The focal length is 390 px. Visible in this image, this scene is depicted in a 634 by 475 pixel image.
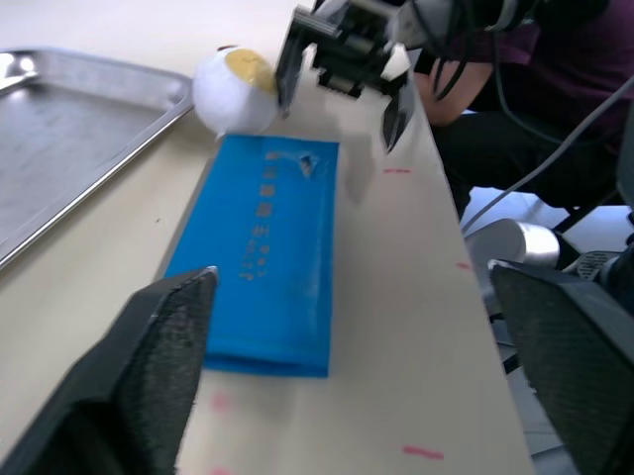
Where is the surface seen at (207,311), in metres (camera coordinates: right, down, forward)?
(-0.026, 0.017, 0.092)

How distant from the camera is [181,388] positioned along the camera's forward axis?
75 mm

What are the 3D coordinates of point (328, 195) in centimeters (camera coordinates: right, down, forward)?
(0.7, -2.6, 24.1)

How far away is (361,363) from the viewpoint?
184 mm

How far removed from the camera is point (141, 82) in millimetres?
347

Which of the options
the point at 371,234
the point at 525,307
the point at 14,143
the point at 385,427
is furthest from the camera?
the point at 14,143

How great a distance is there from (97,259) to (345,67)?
220 mm

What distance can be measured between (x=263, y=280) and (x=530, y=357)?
0.13m

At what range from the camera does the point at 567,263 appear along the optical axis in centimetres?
41.1

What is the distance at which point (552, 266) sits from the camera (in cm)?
41.8

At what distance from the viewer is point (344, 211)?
0.26 m

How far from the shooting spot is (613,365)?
0.06 meters

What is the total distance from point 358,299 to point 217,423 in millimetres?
92

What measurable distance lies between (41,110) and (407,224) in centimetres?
32.5

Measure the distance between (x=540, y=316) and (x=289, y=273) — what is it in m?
0.13

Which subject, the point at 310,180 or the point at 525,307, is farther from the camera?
the point at 310,180

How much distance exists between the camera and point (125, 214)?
0.794 feet

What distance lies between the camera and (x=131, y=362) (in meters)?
0.06

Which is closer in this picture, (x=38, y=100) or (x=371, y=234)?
(x=371, y=234)

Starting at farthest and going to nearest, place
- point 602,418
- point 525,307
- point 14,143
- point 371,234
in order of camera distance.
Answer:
point 14,143 > point 371,234 > point 525,307 > point 602,418

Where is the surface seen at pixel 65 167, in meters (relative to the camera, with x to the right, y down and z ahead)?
(-0.180, -0.050, 0.276)

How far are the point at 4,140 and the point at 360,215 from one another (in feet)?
0.93

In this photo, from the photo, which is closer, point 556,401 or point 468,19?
point 556,401
